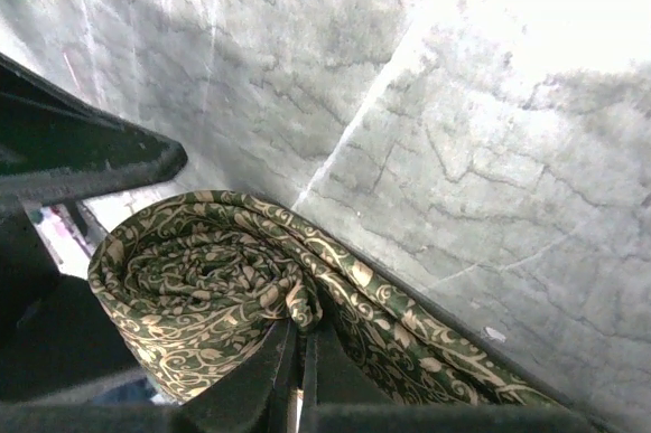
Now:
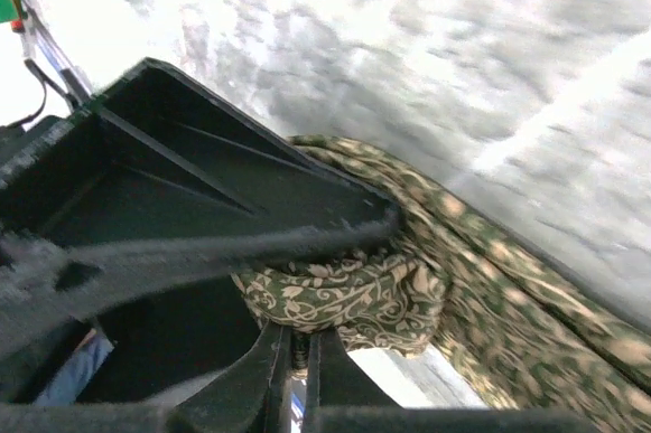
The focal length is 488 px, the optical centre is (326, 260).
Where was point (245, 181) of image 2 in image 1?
moved
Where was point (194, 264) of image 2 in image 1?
moved
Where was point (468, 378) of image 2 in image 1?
hidden
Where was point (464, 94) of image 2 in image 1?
[284, 119]
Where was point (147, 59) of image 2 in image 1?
moved
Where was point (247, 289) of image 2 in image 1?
moved
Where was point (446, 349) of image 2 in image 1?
hidden
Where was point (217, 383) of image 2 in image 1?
on the gripper
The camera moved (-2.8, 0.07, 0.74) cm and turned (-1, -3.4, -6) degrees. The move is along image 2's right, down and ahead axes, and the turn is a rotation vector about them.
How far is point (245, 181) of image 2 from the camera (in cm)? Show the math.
Match in image 1: it moved, so can't triangulate
Depth by eye ≈ 12.9 cm
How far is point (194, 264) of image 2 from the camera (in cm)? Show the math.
Match in image 1: it moved, so can't triangulate
Depth by eye ≈ 11.2 cm
